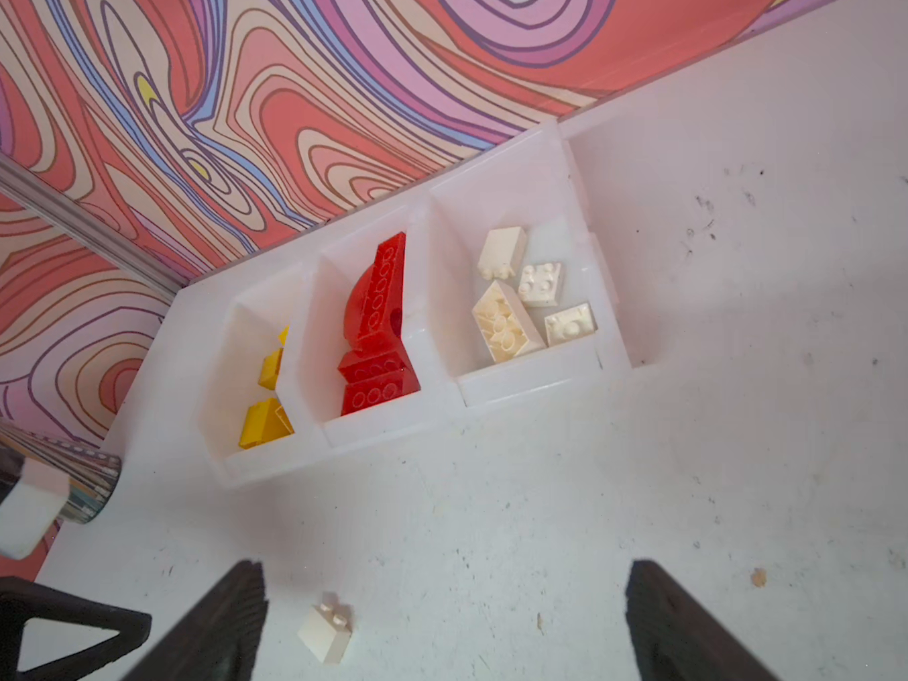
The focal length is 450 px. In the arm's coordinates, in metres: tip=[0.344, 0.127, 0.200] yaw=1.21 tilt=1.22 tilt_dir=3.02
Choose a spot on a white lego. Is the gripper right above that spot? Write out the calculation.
White lego: pixel (507, 327)
Spot straight below the gripper: (638, 660)
Gap right in the picture ≈ -0.035 m
Gap up in the picture ≈ 0.190 m
Picture right, in the arm's axes = (cos(yaw), sin(yaw)) = (cos(1.21), sin(1.21)) = (0.353, 0.936)
Picture up, in the arm's axes = (-sin(yaw), cos(yaw)) = (-0.936, 0.353)
Move = gap right · picture right + gap up · picture up = -0.035 · (0.353, 0.936) + 0.190 · (-0.936, 0.353) = (-0.190, 0.034) m
Target = tip + move = (0.344, 0.127) + (-0.190, 0.034) = (0.154, 0.161) m
Length of the move = √((-0.190)² + 0.034²) = 0.193 m
Lined up (within 0.02 m)? 0.193 ≥ 0.02, so no
